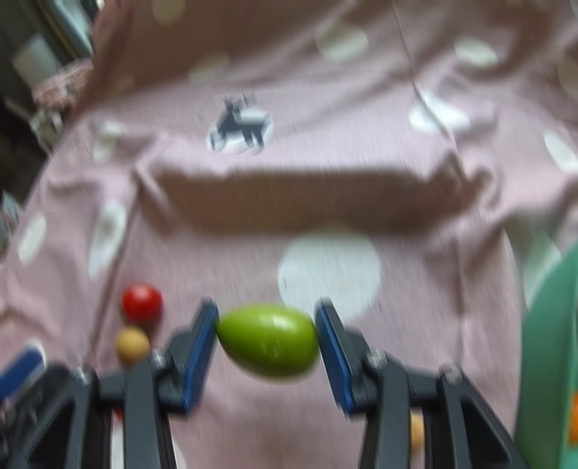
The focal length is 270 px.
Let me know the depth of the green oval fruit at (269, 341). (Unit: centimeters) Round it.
10 centimetres
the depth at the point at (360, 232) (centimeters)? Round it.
18 centimetres
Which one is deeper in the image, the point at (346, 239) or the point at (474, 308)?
the point at (346, 239)
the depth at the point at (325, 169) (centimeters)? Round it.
17 centimetres
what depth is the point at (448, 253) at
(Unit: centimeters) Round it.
15 centimetres
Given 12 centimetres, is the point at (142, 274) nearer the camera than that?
no
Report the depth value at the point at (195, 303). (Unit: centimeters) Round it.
18 centimetres
